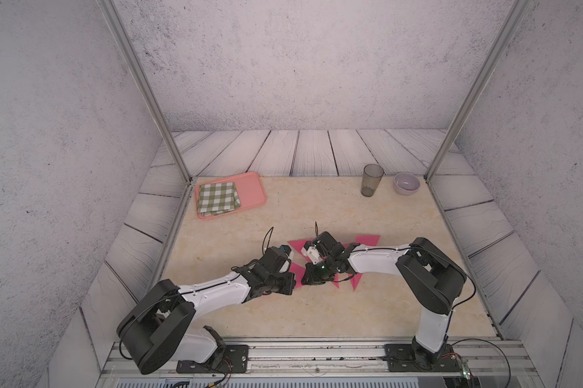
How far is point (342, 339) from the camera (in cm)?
80.1
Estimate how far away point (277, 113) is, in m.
1.031
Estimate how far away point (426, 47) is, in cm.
84.4
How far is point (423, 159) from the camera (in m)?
1.204
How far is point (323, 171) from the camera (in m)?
1.263
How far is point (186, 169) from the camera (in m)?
1.231
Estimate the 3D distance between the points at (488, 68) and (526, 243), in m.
0.582
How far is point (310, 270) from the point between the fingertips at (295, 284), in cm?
9.6
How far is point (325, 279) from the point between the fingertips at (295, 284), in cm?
11.7
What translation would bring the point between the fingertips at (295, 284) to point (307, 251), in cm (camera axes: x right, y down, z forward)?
4.2, -11.0, 1.1
